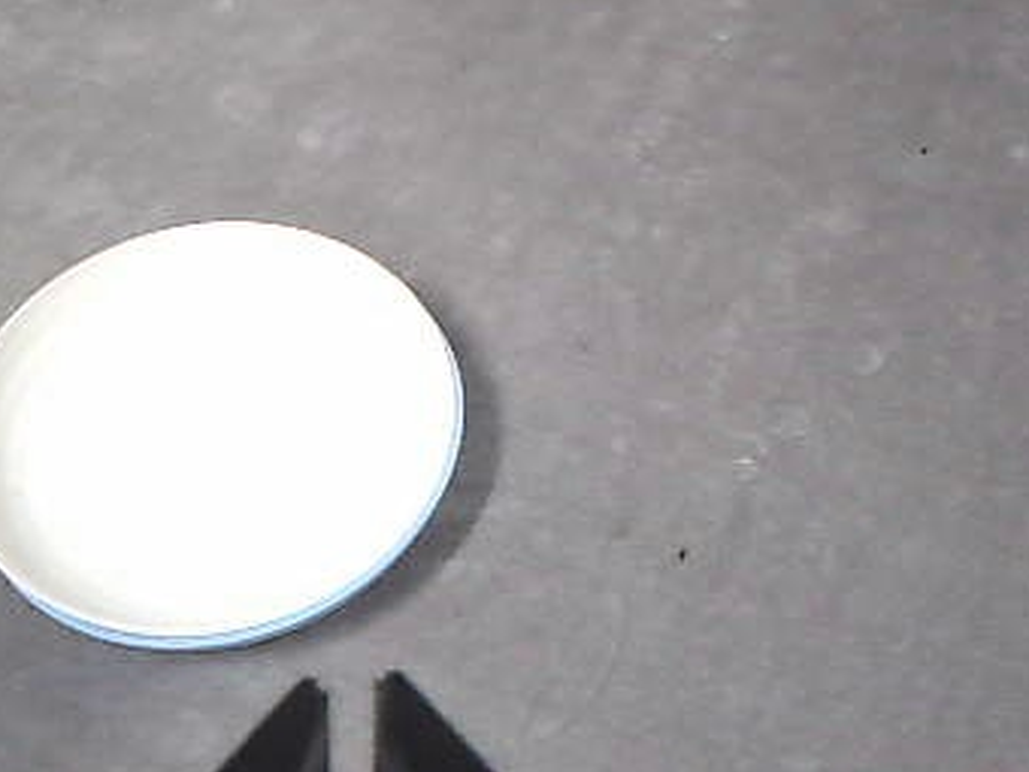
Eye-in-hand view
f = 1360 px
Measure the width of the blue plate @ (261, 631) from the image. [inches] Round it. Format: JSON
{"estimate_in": 8}
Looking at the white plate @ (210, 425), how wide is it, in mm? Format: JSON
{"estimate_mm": 197}
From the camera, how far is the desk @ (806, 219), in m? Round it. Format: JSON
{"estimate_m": 0.59}
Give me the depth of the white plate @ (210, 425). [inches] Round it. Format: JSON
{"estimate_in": 22}
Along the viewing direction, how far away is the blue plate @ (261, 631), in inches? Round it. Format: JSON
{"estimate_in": 19}
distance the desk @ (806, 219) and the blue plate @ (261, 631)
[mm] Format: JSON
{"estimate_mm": 298}
